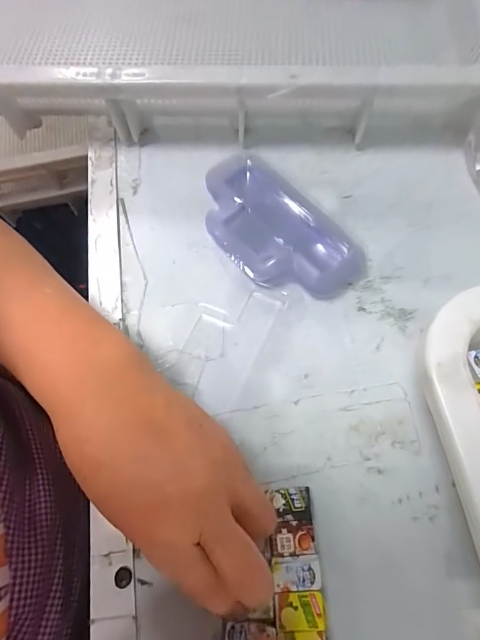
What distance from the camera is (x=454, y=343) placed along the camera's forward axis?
204 mm

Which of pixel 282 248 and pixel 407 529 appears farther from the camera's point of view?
pixel 282 248

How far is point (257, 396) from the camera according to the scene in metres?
0.266

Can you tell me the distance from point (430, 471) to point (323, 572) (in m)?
0.087

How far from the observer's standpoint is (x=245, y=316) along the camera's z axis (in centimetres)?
28.9

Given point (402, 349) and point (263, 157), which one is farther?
point (263, 157)

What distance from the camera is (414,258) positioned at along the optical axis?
12.02 inches

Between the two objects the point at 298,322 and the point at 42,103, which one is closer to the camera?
the point at 298,322

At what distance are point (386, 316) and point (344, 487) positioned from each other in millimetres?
120

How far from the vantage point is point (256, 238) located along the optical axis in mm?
301

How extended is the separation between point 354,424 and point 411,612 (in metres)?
0.099

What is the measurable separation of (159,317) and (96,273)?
64 mm

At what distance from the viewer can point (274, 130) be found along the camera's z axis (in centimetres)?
35.5

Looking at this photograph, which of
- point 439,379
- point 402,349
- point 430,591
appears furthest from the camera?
point 402,349

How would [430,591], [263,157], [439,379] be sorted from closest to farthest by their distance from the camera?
[439,379], [430,591], [263,157]

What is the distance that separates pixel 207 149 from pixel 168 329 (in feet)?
0.554

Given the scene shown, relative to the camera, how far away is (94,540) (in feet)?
0.759

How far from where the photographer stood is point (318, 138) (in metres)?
0.354

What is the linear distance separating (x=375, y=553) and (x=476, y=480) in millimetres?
74

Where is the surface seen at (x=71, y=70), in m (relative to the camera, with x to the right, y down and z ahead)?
(-0.126, -0.186, 0.295)

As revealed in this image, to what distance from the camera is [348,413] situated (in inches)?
10.25

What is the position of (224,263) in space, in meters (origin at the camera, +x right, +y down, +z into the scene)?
(-0.011, -0.043, 0.301)

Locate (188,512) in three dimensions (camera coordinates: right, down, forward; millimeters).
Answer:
(-22, 83, 174)
